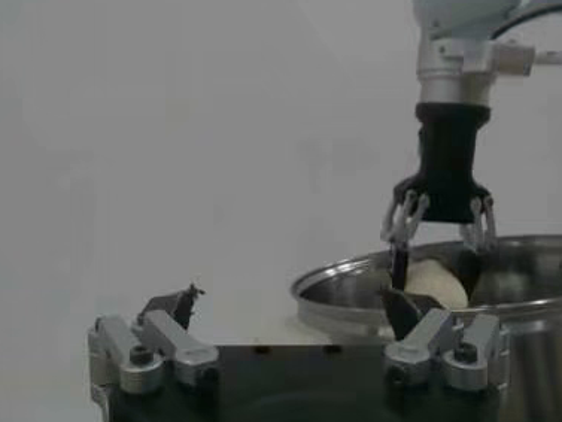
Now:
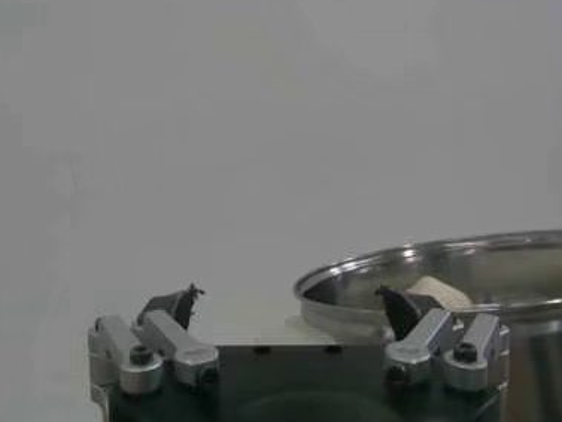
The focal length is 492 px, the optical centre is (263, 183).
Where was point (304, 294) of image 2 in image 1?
[301, 294]
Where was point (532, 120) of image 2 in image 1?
[523, 125]
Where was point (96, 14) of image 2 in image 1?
[98, 18]
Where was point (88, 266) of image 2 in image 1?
[89, 266]
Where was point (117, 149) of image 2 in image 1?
[117, 152]
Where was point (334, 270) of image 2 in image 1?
[330, 271]
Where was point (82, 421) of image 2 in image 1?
[82, 417]
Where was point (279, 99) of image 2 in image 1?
[277, 103]
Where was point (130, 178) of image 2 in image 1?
[130, 179]
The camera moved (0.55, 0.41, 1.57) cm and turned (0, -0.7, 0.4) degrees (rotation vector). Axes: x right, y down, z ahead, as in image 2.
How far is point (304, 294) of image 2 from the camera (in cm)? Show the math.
Match in image 1: (301, 294)
Lens distortion: small
Corrected for the turn = (301, 294) rotated by (0, 0.7, -0.4) degrees = (308, 294)
Disparity in x = 308 - 304 = 4 px, too small to triangulate
Depth: about 42.8 cm
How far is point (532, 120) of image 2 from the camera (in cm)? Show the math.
Match in image 1: (523, 125)
Lens distortion: small
Corrected for the turn = (523, 125) rotated by (0, 0.7, -0.4) degrees = (530, 123)
Disparity in y = 123 - 120 = 3 px, too small to triangulate
Depth: about 75.3 cm
